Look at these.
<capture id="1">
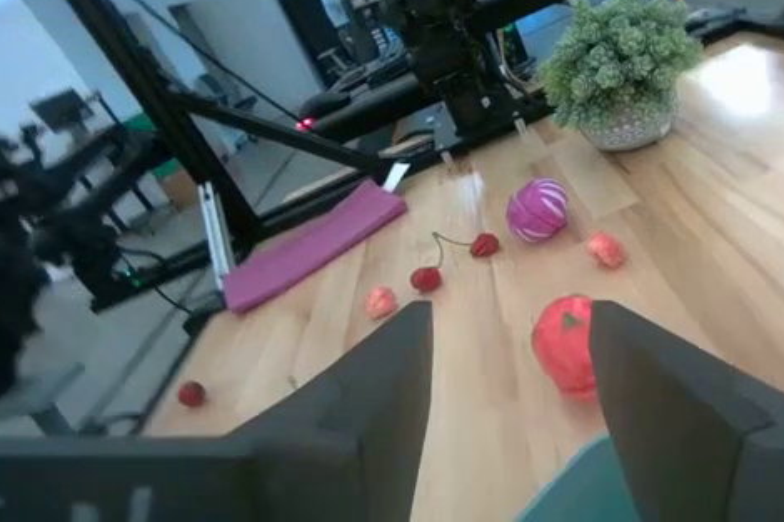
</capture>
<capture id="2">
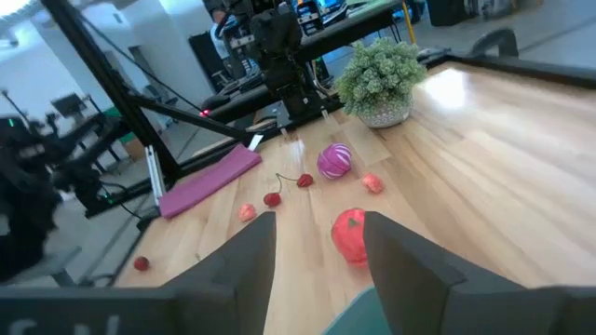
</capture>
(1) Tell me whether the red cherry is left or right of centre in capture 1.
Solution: left
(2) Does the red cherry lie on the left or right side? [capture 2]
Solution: left
